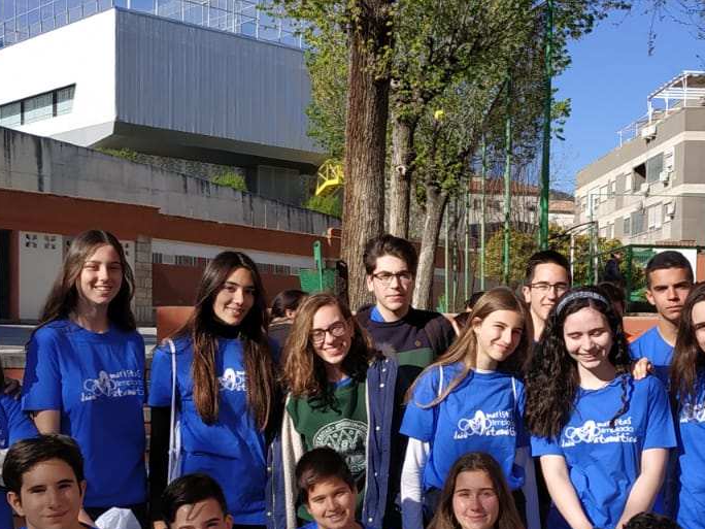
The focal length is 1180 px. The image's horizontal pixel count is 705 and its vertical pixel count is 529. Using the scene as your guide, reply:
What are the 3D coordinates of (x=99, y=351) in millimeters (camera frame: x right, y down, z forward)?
(-893, 312, 4257)

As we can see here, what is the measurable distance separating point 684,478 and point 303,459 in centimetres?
128

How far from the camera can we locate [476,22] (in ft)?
68.5

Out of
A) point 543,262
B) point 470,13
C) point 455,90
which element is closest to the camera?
point 543,262

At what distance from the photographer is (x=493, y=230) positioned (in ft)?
93.9

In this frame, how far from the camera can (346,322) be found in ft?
14.2

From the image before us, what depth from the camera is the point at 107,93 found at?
41755 mm

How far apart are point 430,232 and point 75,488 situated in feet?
75.0

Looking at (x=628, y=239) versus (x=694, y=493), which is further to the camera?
(x=628, y=239)

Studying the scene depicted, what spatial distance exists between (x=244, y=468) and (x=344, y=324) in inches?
24.9

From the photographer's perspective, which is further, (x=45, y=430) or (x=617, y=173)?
(x=617, y=173)

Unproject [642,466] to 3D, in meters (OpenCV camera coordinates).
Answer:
(0.96, 0.67, 3.83)

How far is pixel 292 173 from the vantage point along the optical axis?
47637 millimetres

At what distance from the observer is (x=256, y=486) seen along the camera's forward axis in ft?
13.9

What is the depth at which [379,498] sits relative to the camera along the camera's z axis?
425 centimetres

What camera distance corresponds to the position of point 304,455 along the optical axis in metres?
4.03

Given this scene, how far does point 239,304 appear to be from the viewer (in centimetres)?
435

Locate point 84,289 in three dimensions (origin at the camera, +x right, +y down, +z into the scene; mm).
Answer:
(-936, 93, 4235)

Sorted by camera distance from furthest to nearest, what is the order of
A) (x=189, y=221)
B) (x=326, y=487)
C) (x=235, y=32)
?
(x=235, y=32) → (x=189, y=221) → (x=326, y=487)

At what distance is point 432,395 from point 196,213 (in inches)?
1221

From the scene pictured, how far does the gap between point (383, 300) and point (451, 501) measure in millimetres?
1215

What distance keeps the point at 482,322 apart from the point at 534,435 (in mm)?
436

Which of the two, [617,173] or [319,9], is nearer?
[319,9]
